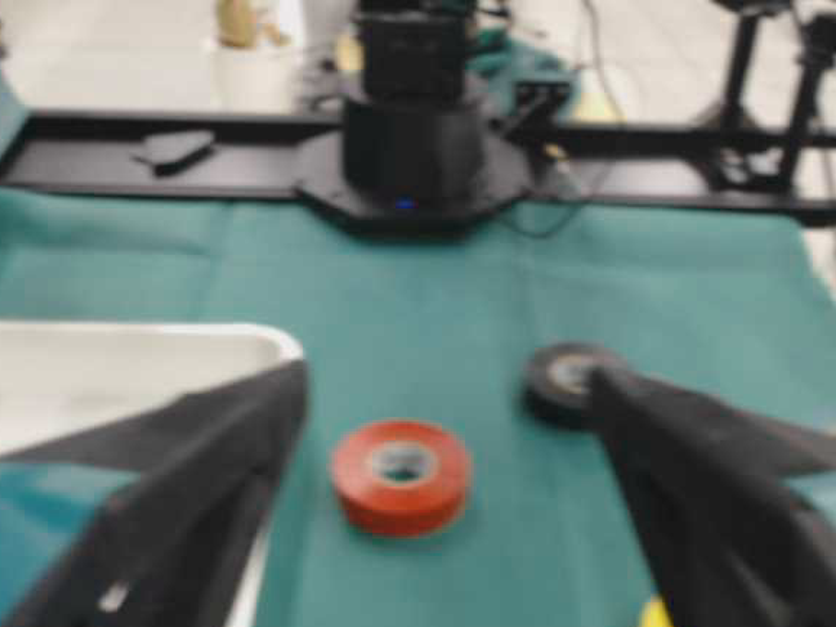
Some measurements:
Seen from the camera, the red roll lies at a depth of 20.4 inches.
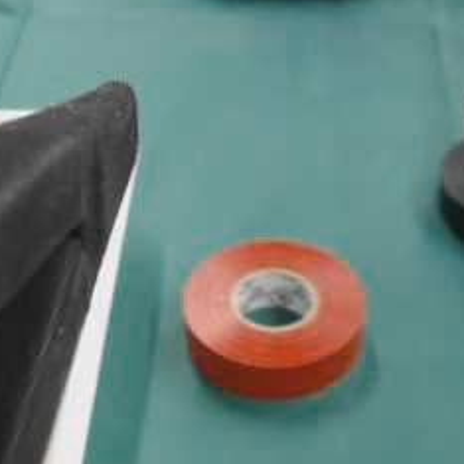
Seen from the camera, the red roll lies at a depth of 21.1 inches.
